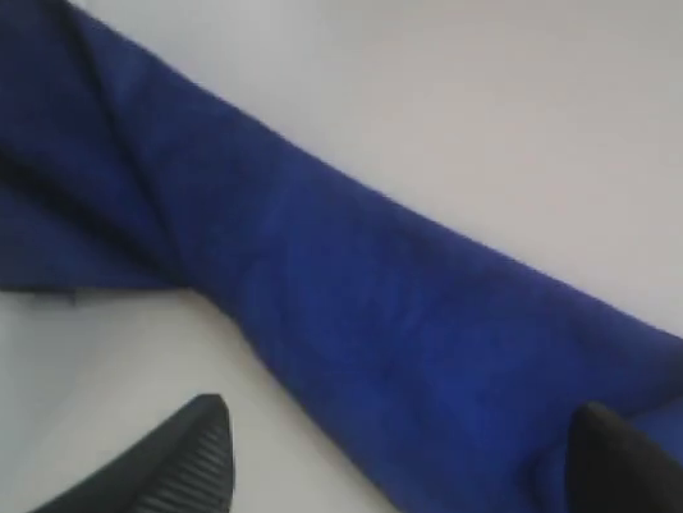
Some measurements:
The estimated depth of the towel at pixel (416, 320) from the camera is 328 mm.
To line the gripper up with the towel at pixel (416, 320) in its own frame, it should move 11 mm to the right and 63 mm down.
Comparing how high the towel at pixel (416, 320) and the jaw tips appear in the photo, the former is higher.
